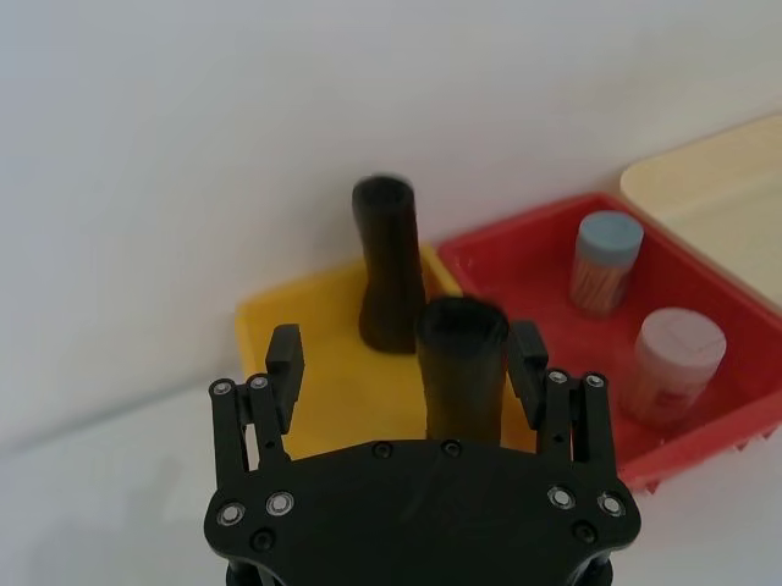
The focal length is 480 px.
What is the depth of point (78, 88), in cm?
26.0
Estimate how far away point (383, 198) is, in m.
0.339
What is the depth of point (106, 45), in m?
0.255
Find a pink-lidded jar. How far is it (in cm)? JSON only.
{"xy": [679, 344], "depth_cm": 31.3}
